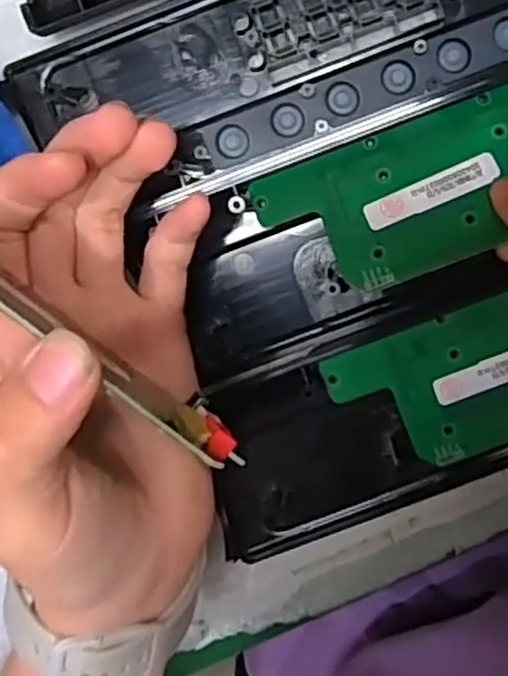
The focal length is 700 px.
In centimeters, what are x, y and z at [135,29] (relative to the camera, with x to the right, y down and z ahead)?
(-4.4, -11.5, 25.3)

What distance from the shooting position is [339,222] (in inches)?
9.56

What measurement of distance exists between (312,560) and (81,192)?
0.170 meters

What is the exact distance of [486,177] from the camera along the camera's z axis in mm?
231

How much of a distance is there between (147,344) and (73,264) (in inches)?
1.38

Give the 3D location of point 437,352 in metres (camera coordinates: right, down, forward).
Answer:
(0.067, 0.005, 0.254)

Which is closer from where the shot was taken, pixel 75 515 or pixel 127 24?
pixel 75 515

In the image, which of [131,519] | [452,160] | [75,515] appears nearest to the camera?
[75,515]

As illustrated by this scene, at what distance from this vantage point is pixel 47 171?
19.5 cm

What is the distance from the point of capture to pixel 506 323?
0.250 metres

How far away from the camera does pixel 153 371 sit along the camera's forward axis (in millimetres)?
235

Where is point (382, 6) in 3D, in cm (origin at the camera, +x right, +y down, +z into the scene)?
(4.7, -12.1, 23.9)

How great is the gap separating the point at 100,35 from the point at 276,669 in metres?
0.364

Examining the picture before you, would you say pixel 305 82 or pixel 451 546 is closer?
pixel 305 82

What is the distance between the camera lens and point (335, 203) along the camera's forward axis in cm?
24.4

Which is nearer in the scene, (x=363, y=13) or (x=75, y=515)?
(x=75, y=515)

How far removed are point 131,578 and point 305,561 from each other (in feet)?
0.329

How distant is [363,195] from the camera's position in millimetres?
242

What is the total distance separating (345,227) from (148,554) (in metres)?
0.120

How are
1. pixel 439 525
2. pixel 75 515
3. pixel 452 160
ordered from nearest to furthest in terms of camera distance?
pixel 75 515 → pixel 452 160 → pixel 439 525

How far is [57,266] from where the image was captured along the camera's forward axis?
0.228 m

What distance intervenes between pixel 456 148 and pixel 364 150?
33 mm

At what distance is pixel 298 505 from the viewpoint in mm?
275
